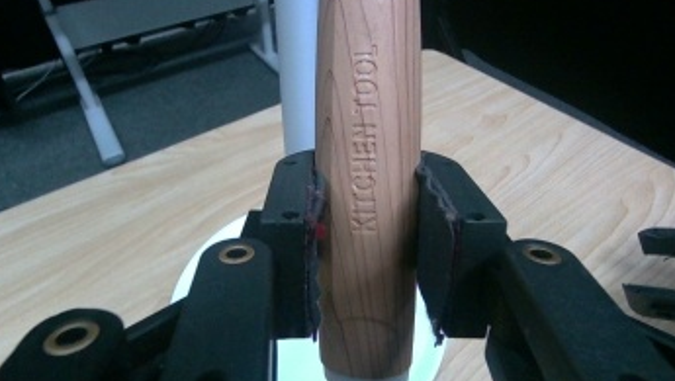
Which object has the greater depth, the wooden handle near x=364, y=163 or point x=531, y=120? point x=531, y=120
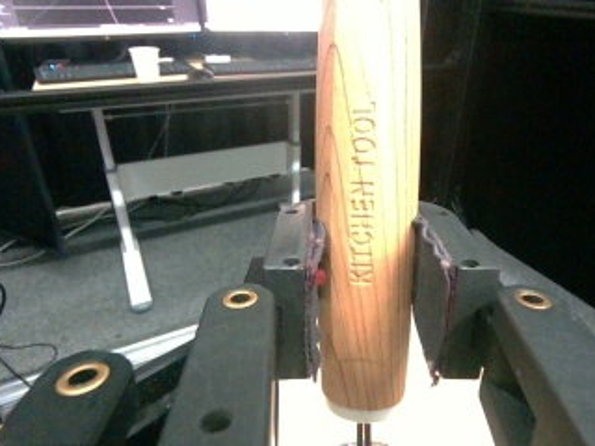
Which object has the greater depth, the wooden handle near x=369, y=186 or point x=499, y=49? point x=499, y=49
